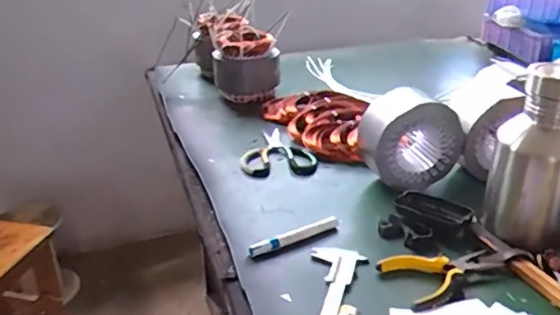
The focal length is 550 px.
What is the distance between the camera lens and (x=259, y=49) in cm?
120.5

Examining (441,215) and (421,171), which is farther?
(421,171)

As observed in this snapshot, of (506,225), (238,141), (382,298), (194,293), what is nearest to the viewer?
(382,298)

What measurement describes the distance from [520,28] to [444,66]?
23.4 centimetres

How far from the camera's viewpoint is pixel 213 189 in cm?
87.1

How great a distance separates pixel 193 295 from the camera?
1749mm

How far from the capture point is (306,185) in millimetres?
914

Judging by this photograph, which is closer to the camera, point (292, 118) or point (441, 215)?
point (441, 215)

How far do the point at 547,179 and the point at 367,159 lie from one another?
1.072 ft

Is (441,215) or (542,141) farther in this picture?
(441,215)

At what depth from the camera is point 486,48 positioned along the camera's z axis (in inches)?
65.69

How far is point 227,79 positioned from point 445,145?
1.845 ft

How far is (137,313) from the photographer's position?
171.5 cm

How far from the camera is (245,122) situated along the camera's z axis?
1.150 m

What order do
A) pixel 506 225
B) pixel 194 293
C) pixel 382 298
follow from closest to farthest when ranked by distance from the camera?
pixel 382 298, pixel 506 225, pixel 194 293

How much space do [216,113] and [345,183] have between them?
15.00 inches

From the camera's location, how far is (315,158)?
99.8 centimetres

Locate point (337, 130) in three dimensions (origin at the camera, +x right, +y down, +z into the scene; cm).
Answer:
(10.7, -5.1, 103.3)

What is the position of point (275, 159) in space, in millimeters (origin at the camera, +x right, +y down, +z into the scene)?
(-8, 3, 996)

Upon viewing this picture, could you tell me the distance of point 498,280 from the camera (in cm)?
68.6

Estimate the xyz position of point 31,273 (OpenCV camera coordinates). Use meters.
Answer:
(-0.611, 0.286, 1.361)

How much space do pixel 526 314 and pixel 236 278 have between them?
0.338 m

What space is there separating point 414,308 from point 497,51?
1239mm
